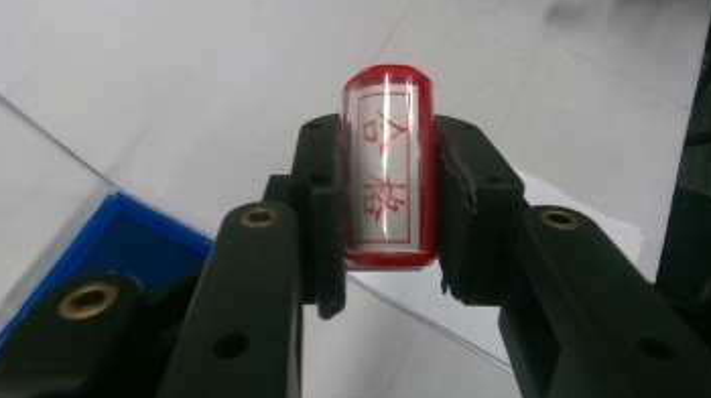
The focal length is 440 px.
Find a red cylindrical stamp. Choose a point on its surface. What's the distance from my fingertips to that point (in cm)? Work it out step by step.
Where the fingertips would meet: at (375, 176), depth ≈ 10.8 cm
Red cylindrical stamp: at (389, 130), depth ≈ 10.2 cm
Forward = object depth - fingertip depth = 10.2 - 10.8 = -0.6 cm
Right of the fingertips ≈ 0.3 cm
Down from the fingertips ≈ -1.0 cm
Straight-line distance = sqrt(forward^2 + right^2 + down^2) = sqrt((-0.6)^2 + 0.3^2 + (-1.0)^2) = 1.2 cm
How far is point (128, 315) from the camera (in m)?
0.059
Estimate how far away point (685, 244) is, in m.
0.353
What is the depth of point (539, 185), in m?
0.258
